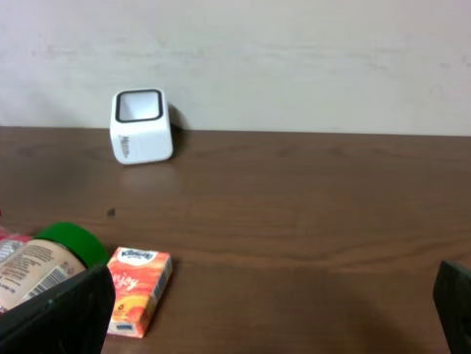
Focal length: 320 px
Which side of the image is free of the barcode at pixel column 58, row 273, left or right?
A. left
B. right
B. right
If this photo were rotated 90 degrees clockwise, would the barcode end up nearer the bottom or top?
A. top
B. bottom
A. top
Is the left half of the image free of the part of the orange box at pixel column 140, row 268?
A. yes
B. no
B. no
